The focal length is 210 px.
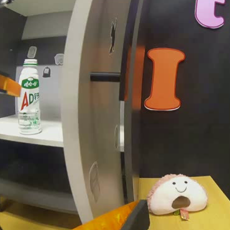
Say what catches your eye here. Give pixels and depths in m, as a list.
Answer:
- pink plush toy [176,194]: 0.605 m

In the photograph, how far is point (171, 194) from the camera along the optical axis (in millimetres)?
608

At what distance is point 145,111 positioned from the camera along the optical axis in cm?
90.0

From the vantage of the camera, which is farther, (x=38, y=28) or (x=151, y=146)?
(x=151, y=146)

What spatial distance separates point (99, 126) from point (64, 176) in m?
0.51

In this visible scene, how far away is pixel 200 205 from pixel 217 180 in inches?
14.71

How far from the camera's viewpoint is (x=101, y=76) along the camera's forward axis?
183 mm

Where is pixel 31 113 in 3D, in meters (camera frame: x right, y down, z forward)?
(-0.221, -0.005, 0.491)

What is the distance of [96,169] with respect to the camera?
0.22m

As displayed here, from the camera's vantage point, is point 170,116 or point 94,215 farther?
point 170,116

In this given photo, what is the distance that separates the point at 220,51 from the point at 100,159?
859mm

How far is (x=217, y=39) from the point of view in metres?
0.81

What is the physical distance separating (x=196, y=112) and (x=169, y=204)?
495mm

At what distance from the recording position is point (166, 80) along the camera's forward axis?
0.86 meters

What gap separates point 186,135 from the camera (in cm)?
89.2

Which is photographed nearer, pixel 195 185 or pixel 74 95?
pixel 74 95

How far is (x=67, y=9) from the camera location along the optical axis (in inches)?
26.58

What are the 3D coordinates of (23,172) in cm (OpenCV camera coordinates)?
(-35.8, 22.7, 66.3)
